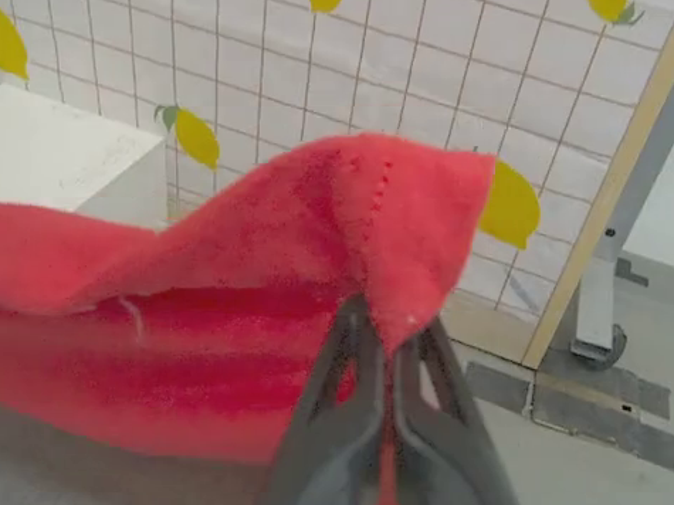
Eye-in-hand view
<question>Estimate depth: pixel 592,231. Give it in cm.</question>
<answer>66.4</answer>
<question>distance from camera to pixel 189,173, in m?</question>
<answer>0.810</answer>
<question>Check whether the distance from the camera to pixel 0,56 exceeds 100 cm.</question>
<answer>no</answer>
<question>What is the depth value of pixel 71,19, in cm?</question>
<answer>74.5</answer>
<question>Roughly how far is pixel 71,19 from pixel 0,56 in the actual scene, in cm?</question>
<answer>12.7</answer>
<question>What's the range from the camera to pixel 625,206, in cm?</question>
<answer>78.5</answer>
